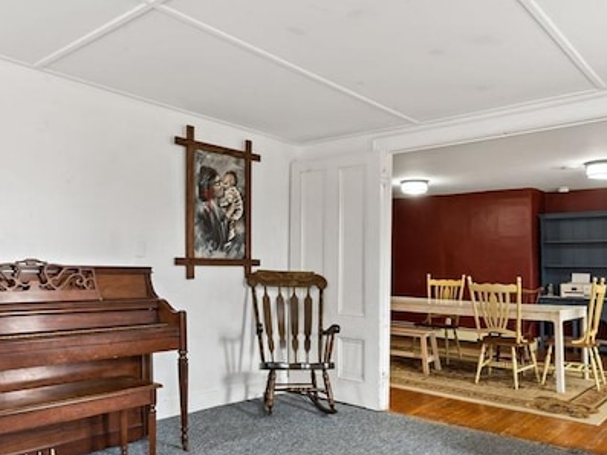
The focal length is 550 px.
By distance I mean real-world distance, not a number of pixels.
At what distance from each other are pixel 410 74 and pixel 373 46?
46 cm

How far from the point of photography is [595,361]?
5355 millimetres

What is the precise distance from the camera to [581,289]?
286 inches

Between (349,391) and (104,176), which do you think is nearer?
(104,176)

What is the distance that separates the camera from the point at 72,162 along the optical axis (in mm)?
3418

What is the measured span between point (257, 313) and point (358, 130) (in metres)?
1.68

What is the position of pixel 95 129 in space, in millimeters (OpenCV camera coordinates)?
(-1325, -623, 3532)

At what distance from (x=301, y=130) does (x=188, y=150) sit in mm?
987

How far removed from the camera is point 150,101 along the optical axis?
150 inches

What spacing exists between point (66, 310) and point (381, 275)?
2.35 meters

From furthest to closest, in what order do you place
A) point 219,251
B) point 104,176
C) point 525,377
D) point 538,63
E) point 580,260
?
point 580,260, point 525,377, point 219,251, point 104,176, point 538,63

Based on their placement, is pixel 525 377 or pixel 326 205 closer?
pixel 326 205

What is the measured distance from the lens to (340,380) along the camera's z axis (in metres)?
4.50

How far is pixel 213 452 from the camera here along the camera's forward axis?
10.5ft

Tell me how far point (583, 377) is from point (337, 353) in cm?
283

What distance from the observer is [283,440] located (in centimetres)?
345

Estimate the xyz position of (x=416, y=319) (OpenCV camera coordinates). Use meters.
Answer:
(1.78, 1.46, 8.66)

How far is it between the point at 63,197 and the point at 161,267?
32.8 inches

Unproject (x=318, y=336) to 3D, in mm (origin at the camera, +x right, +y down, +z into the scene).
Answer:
(121, 881, 4389)

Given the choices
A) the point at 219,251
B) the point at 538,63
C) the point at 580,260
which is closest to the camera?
the point at 538,63

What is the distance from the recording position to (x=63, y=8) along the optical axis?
2458 millimetres

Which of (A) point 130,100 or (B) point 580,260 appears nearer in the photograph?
(A) point 130,100

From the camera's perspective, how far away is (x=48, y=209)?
3.28 metres
